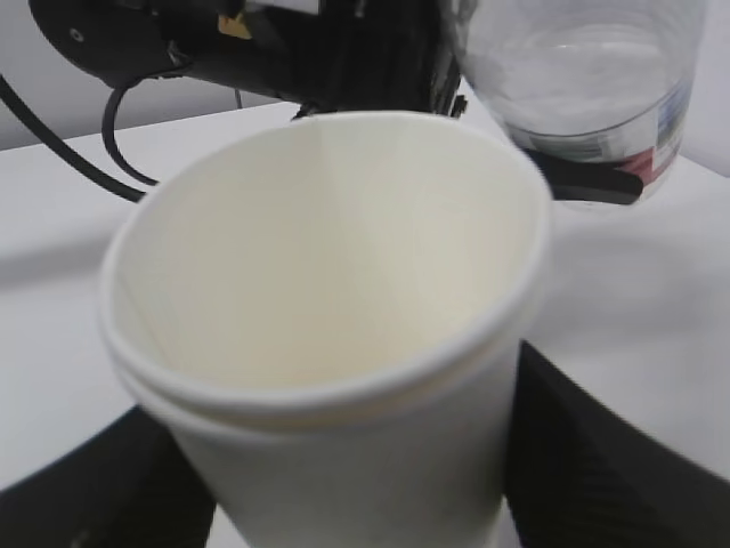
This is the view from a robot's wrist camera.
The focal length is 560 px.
Prompt: If I'm looking through this camera, how far away is point (678, 309)?
Response: Roughly 28.5cm

Prompt: i need the depth for point (47, 287)
Response: Roughly 37.6cm

Prompt: Which is more close to camera, point (681, 199) or point (631, 365)?
Response: Point (631, 365)

